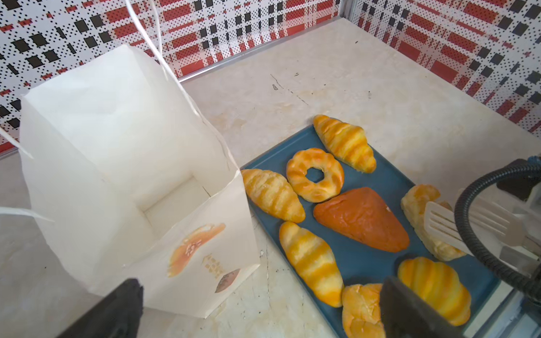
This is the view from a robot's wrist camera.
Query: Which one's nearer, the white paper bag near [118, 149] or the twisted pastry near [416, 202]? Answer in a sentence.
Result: The white paper bag sits closer.
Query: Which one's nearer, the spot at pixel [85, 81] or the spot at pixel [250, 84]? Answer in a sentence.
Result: The spot at pixel [85, 81] sits closer.
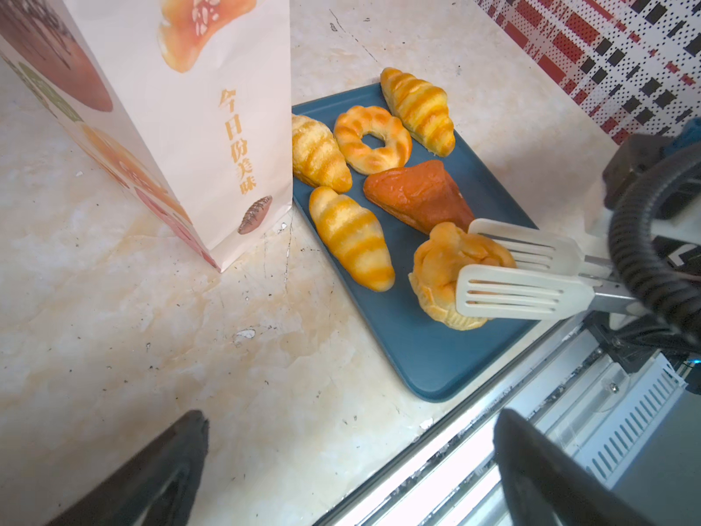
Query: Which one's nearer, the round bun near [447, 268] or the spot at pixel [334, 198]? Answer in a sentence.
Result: The round bun near [447, 268] sits closer.
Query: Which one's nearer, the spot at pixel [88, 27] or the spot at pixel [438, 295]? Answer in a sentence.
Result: The spot at pixel [88, 27] sits closer.
